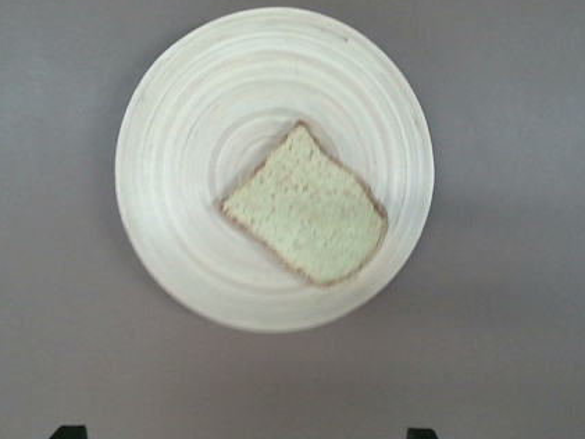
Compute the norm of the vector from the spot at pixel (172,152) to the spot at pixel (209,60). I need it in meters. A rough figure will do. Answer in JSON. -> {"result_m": 0.09}
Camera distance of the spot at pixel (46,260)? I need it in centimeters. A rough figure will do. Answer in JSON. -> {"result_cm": 53}
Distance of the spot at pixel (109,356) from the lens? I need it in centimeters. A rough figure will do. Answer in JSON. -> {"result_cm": 55}
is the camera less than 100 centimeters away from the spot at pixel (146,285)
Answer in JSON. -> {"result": true}
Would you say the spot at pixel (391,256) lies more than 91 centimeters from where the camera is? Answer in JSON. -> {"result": false}
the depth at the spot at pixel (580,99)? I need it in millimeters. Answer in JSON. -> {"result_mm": 579}
